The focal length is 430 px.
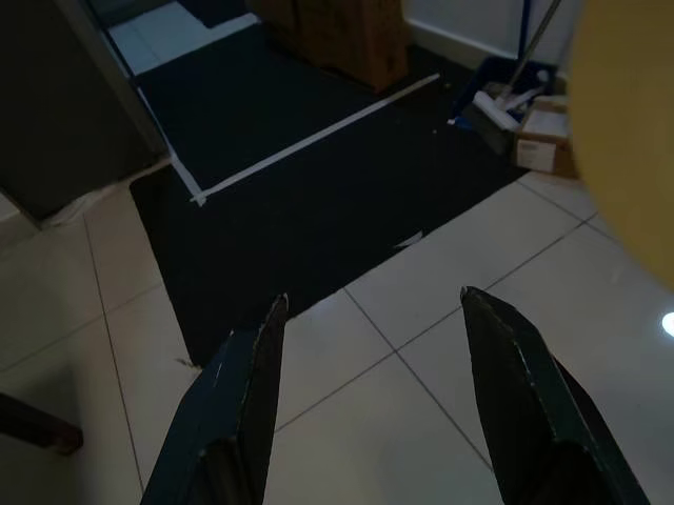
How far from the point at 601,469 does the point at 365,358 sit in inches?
31.51

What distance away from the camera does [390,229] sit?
103.9cm

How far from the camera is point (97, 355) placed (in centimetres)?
98.2

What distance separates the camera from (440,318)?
0.86m

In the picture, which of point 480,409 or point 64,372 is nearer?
point 480,409

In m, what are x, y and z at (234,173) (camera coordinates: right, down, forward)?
(-0.326, -0.244, 1.324)

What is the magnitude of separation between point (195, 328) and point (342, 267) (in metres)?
0.36

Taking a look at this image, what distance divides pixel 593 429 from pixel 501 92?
1.31 metres

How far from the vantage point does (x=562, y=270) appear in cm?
86.6

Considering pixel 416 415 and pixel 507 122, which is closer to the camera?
pixel 416 415

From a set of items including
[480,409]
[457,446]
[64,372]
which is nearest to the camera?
[480,409]

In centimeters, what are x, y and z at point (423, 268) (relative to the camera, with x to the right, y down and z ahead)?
(18.2, 3.6, 94.2)

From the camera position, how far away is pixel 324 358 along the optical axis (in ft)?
2.82

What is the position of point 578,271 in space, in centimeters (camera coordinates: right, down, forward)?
(47.6, 3.9, 85.9)

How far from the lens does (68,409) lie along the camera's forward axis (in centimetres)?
90.6

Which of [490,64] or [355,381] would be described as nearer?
[355,381]

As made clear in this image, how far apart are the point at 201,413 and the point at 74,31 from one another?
1415 mm

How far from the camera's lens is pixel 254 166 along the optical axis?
132.3 centimetres

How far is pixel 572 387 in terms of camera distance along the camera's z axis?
7.3 cm

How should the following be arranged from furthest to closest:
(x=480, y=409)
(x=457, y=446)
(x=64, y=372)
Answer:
(x=64, y=372) > (x=457, y=446) > (x=480, y=409)

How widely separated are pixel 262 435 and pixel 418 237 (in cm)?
95.0

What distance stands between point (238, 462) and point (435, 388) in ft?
2.51

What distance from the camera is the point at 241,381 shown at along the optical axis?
0.07m
